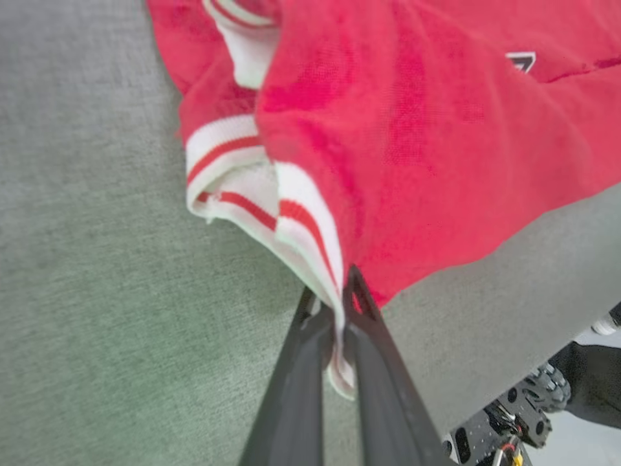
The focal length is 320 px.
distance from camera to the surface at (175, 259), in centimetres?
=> 13.5 cm
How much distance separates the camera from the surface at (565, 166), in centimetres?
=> 19.5 cm
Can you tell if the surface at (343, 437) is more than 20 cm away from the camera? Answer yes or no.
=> no
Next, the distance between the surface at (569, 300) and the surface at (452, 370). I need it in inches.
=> 5.4 in
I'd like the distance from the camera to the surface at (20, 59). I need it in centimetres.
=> 12.3 cm
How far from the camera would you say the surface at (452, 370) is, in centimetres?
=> 19.4 cm
